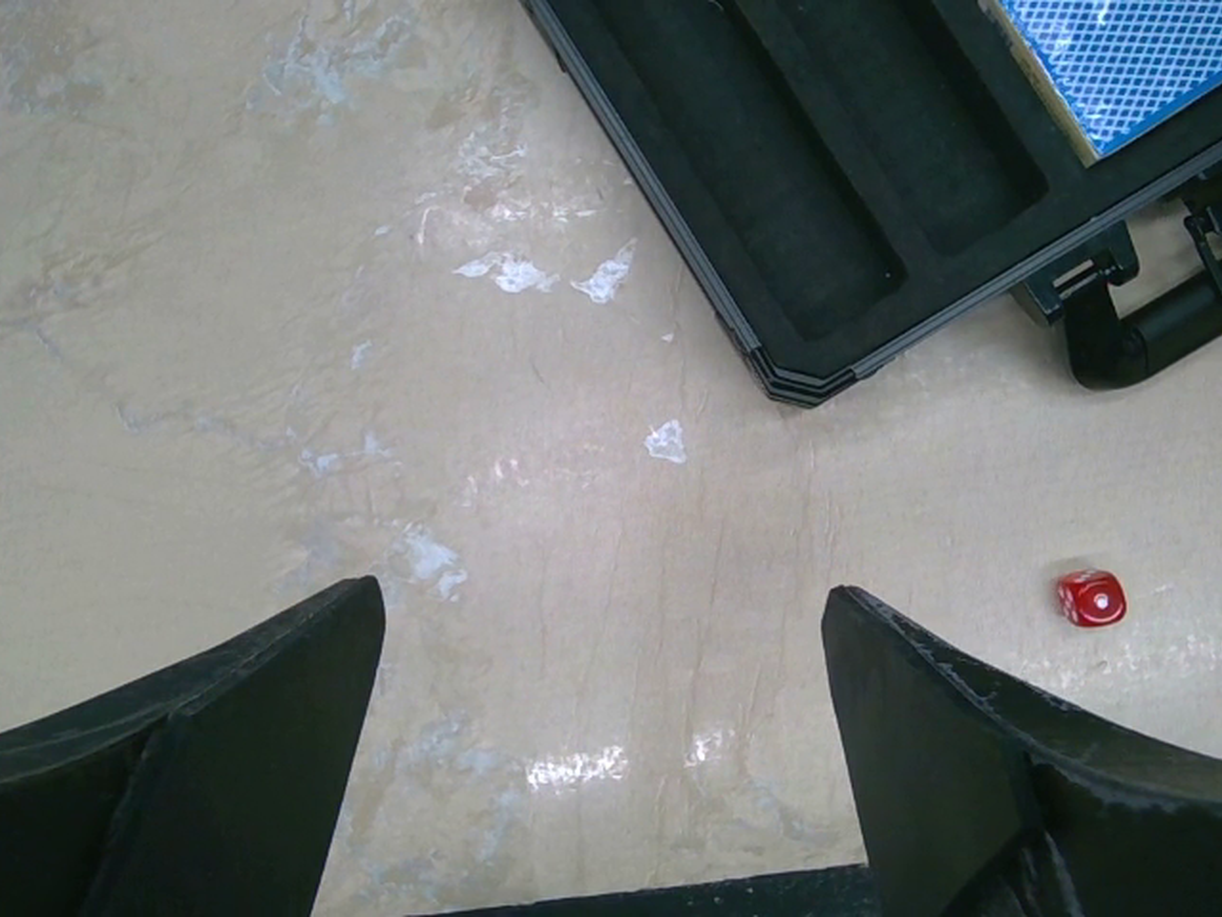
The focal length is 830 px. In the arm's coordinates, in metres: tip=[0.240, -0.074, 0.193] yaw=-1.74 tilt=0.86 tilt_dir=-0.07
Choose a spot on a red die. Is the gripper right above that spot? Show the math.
Red die: at (1089, 587)
Going straight down, the gripper lands at: (677, 529)
Error right in the image: about 0.154 m
Error up in the image: about -0.018 m
Image right, in the arm's axes = (cos(yaw), sin(yaw)) = (cos(-1.74), sin(-1.74)) = (-0.168, -0.986)
Image up, in the arm's axes = (-sin(yaw), cos(yaw)) = (0.986, -0.168)
Move = error right * image right + error up * image up = 0.154 * (-0.168, -0.986) + (-0.018) * (0.986, -0.168) = (-0.044, -0.149) m
New position = tip + move = (0.240, -0.074) + (-0.044, -0.149) = (0.196, -0.223) m
Distance to move = sqrt((-0.044)^2 + (-0.149)^2) = 0.155 m
Lined up (within 0.02 m)? 0.155 >= 0.02, so no
